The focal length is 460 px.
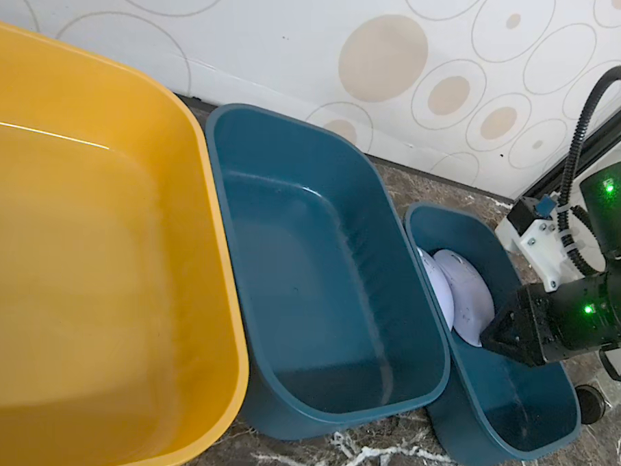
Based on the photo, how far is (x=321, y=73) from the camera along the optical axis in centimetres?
51.7

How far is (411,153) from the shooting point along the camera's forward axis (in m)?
0.645

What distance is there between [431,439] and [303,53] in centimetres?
37.1

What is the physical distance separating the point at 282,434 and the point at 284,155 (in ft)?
0.758

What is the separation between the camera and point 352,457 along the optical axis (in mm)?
331

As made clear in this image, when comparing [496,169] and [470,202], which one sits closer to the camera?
[470,202]

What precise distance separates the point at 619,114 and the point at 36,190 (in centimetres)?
74.8

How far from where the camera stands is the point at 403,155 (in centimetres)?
64.5

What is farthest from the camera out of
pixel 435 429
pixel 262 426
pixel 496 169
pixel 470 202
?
pixel 496 169

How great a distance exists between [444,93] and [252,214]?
1.004 feet

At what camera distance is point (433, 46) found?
1.688ft

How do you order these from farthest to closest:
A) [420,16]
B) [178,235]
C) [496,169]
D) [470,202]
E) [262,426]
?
1. [496,169]
2. [470,202]
3. [420,16]
4. [178,235]
5. [262,426]

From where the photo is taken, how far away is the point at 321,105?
0.549 metres

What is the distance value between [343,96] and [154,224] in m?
0.276

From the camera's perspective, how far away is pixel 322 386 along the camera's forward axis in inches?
13.68

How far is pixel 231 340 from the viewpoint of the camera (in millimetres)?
267

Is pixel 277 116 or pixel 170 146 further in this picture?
pixel 277 116

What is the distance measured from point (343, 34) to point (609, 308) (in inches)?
13.93

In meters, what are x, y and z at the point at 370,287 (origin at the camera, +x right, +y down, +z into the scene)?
(0.056, 0.047, 0.420)

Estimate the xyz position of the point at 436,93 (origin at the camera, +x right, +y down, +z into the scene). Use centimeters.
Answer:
(16.1, -16.5, 57.1)

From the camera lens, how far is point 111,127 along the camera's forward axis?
1.205ft

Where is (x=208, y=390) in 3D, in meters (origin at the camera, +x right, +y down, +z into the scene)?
(-0.053, 0.082, 0.272)

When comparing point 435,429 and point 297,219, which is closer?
point 435,429
